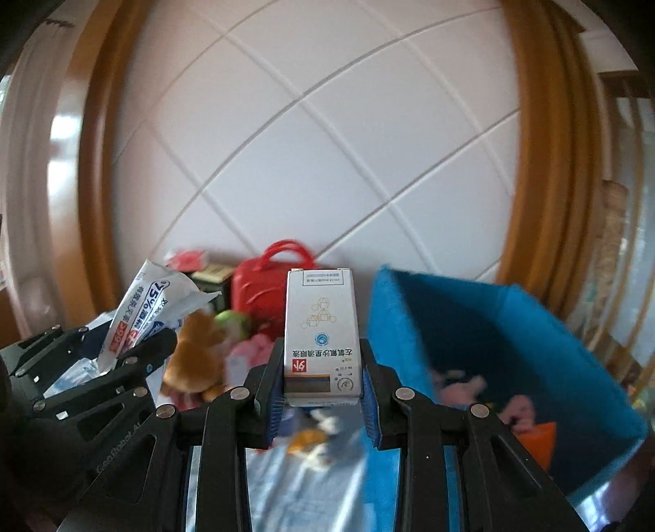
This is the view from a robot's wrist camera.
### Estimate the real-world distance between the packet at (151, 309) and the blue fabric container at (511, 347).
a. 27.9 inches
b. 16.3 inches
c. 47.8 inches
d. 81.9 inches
a

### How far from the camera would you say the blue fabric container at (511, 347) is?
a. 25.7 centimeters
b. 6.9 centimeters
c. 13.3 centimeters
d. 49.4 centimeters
d

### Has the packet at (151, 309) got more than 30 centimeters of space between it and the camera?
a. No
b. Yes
a

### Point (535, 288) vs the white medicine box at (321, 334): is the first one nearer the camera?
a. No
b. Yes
a

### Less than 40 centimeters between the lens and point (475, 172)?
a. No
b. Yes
a

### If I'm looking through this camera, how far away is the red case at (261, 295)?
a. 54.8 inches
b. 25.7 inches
b

